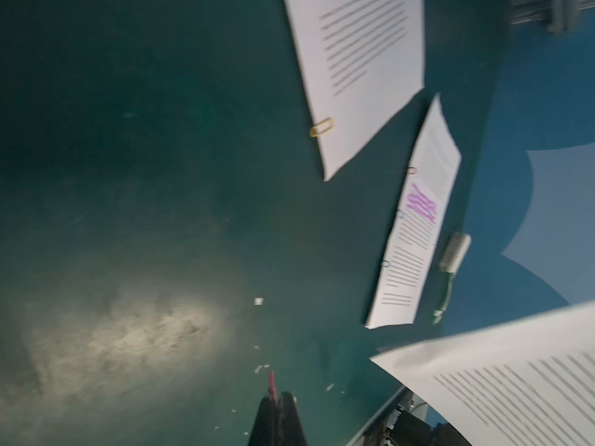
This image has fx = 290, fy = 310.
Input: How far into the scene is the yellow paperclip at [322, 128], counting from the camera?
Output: Around 24.4 centimeters.
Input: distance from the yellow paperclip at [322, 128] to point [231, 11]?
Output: The distance is about 10.4 centimeters.
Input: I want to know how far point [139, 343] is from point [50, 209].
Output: About 8.3 centimeters apart.
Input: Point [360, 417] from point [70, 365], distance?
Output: Close to 43.6 centimeters.
